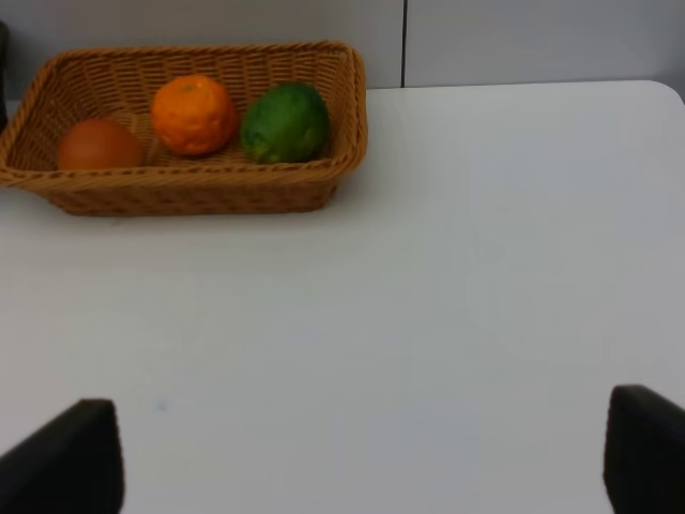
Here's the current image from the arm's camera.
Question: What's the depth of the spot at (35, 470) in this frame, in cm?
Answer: 9.2

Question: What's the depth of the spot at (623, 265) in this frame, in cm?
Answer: 48.9

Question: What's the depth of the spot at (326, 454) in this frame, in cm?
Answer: 39.8

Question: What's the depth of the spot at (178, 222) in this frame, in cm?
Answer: 54.0

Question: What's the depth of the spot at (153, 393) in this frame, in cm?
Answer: 43.2

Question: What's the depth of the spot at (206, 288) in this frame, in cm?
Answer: 49.0

